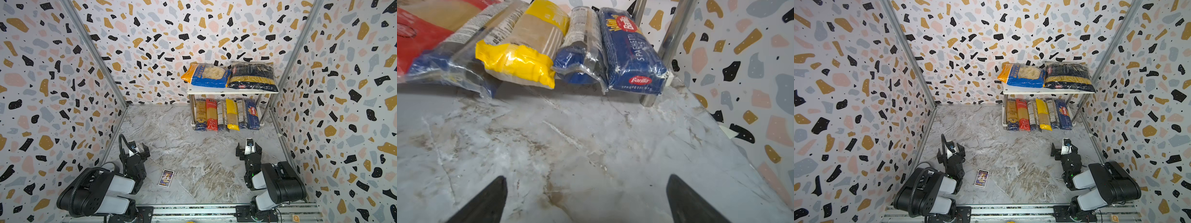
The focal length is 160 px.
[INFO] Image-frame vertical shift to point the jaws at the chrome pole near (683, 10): Up
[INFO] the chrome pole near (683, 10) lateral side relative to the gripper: Right
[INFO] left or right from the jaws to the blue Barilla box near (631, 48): Right
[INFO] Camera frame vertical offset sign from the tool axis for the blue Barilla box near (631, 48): Up
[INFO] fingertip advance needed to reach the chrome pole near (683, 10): 16.6 centimetres
